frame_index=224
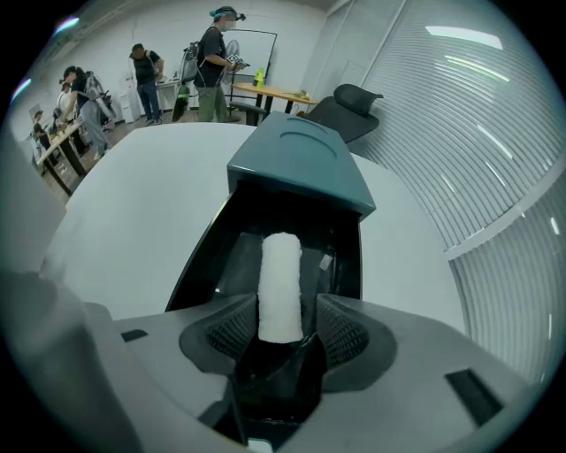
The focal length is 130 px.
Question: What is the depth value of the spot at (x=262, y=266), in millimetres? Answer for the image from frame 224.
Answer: 111

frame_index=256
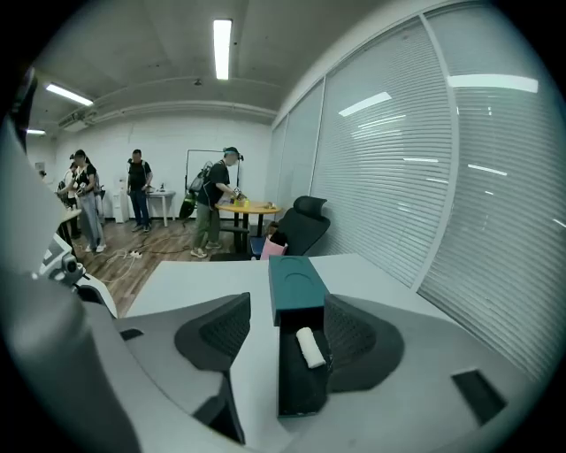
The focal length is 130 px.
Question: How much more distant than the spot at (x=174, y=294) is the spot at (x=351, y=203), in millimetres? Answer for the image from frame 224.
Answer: 69

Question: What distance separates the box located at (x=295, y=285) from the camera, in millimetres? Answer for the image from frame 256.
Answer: 356

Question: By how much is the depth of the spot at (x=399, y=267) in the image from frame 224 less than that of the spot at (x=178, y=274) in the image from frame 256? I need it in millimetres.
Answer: 200

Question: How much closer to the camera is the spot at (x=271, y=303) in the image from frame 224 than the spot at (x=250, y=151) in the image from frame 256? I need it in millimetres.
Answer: 2995

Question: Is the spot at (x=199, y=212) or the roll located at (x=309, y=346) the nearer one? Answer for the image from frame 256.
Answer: roll located at (x=309, y=346)

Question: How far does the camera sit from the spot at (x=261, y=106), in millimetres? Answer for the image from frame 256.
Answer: 2661

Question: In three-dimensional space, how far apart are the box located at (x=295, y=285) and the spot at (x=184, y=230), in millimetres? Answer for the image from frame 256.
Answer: 3135

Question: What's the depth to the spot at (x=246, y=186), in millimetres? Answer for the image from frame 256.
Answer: 3325

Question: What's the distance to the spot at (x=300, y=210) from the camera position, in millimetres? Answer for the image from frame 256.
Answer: 1204

